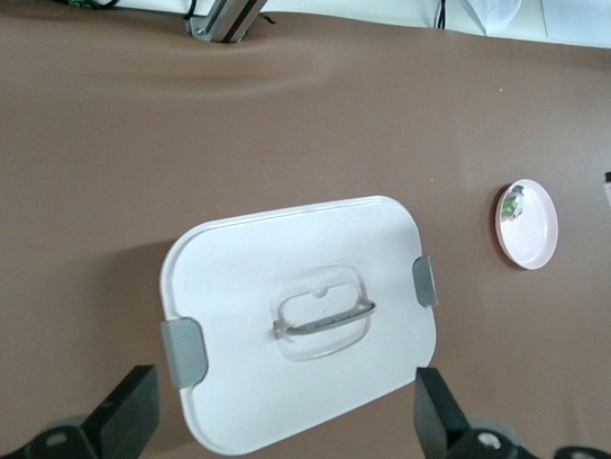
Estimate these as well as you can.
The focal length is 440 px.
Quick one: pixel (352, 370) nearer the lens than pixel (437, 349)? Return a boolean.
true
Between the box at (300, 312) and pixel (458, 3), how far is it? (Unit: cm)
That's roughly 74.1 centimeters.
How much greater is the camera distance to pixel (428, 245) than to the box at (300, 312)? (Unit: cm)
Pixel (428, 245) is farther by 29.3 centimeters.
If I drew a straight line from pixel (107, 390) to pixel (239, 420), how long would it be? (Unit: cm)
The distance is about 19.0 centimeters.
